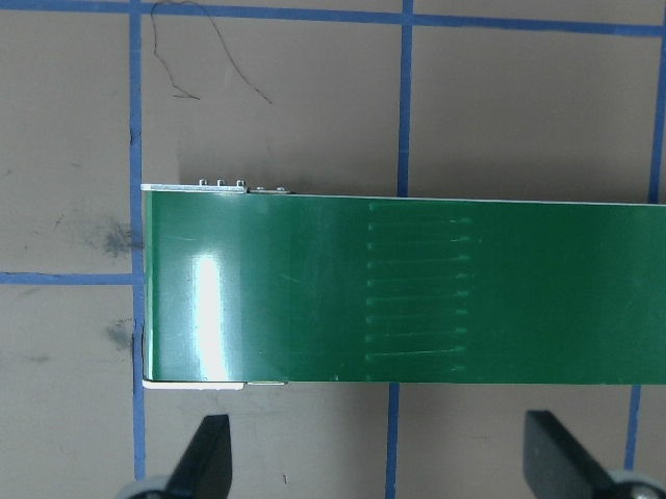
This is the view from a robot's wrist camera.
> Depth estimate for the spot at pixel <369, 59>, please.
436 mm
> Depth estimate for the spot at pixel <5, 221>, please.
433 mm
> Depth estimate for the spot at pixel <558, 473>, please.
123 mm
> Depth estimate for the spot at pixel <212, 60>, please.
429 mm
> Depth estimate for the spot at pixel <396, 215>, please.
381 mm
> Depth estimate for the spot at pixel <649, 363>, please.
405 mm
